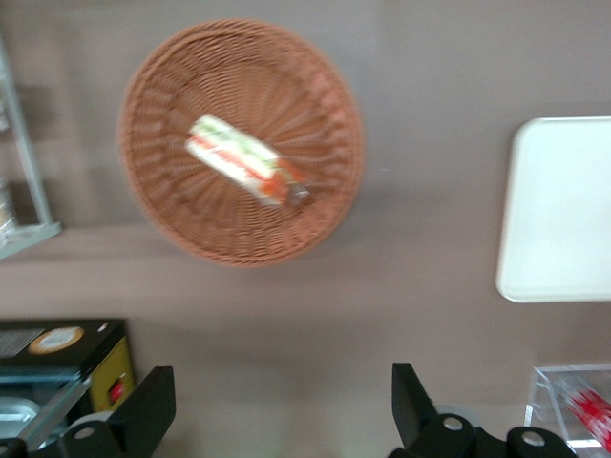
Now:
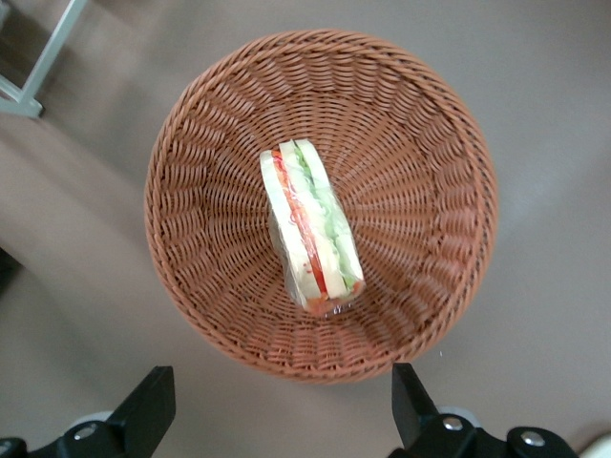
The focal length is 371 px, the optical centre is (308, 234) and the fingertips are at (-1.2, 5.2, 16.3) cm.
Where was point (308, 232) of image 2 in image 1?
[237, 158]
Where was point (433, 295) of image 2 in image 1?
[343, 139]
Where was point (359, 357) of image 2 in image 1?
[332, 207]
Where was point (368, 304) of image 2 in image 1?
[317, 176]
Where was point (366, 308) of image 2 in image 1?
[317, 180]
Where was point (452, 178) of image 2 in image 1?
[298, 66]
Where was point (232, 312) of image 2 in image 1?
[250, 243]
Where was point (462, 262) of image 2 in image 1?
[340, 107]
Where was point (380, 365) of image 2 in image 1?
[346, 201]
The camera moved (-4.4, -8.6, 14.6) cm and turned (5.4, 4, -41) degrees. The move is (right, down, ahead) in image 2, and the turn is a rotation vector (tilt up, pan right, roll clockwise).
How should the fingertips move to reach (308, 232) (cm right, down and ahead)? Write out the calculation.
Same point in image 1: (237, 158)
Lens distortion: small
Without the rotation = (237, 158) rotated by (-5.4, -4, 41) degrees = (269, 154)
Parallax in y = 154 − 232 = -78 px
Pixels from centre = 154 − 234 = -80 px
Depth = (focal length × move down − pixels from centre × move ahead) ÷ parallax = (371 × (-8.6) − (-80) × 14.6) ÷ (-78) = (-3190.6 − (-1168)) ÷ (-78) = -2022.6 ÷ (-78) = 25.9 cm
Right of the camera = (x − centre x) × depth ÷ focal length = (308 − 308) × 25.9 ÷ 371 = 0.0 cm
Down from the camera = (y − centre y) × depth ÷ focal length = (232 − 234) × 25.9 ÷ 371 = -0.1 cm
Offset = (right, down, depth) − fingertips = (0.0, -0.1, 25.9) − (-1.2, 5.2, 16.3) = (1.2, -5.3, 9.6) cm
Between the fingers? no
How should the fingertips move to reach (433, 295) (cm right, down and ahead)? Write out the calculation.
Same point in image 1: (343, 139)
Lens distortion: small
Without the rotation = (343, 139) rotated by (-5.4, -4, 41) degrees = (359, 209)
Parallax in y = 209 − 295 = -86 px
Pixels from centre = 209 − 234 = -25 px
Depth = (focal length × move down − pixels from centre × move ahead) ÷ parallax = (371 × (-8.6) − (-25) × 14.6) ÷ (-86) = (-3190.6 − (-365)) ÷ (-86) = -2825.6 ÷ (-86) = 32.9 cm
Right of the camera = (x − centre x) × depth ÷ focal length = (433 − 308) × 32.9 ÷ 371 = 11.1 cm
Down from the camera = (y − centre y) × depth ÷ focal length = (295 − 234) × 32.9 ÷ 371 = 5.4 cm
Offset = (right, down, depth) − fingertips = (11.1, 5.4, 32.9) − (-1.2, 5.2, 16.3) = (12.3, 0.2, 16.6) cm
Between the fingers? no
